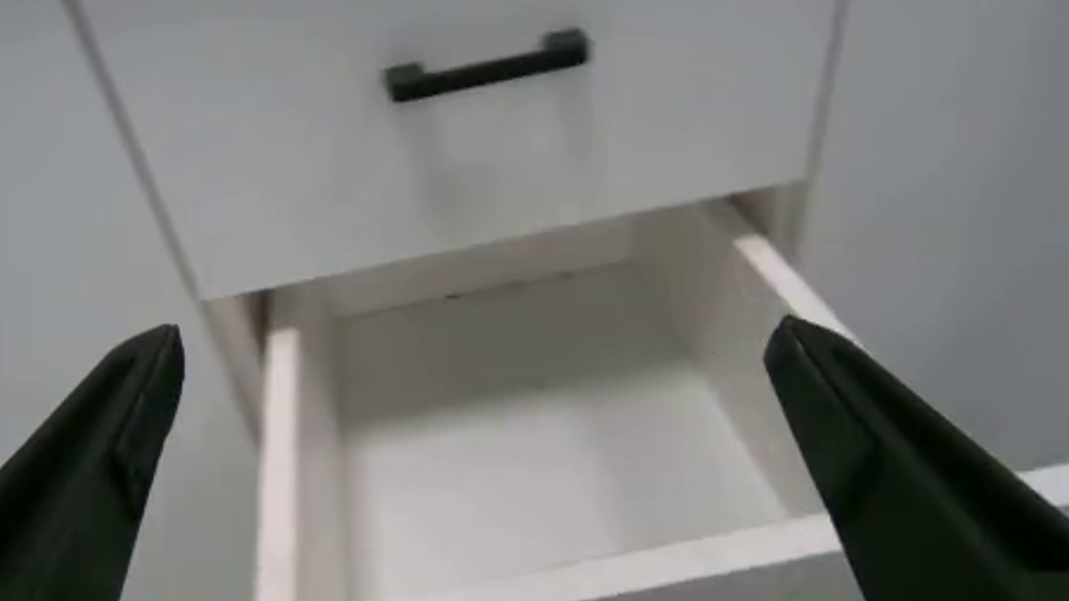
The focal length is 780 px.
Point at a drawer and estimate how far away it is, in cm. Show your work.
Pixel: (320, 181)
Edge pixels: (133, 128), (810, 128)
Apparent span = 810 - 133 = 677 px
True span ~ 37.4 cm
Depth = focal length * true span / apparent span = 780 * 37.4 / 677 = 43.1 cm
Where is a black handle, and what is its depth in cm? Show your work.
Pixel: (561, 53)
Edge pixels: (385, 87), (586, 44)
Apparent span = sqrt((586 - 385)**2 + (87 - 44)**2) = 206 px
True span ~ 10.3 cm
Depth = focal length * true span / apparent span = 780 * 10.3 / 206 = 39.0 cm
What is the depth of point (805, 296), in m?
0.45
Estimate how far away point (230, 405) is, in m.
0.51
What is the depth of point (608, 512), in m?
0.53
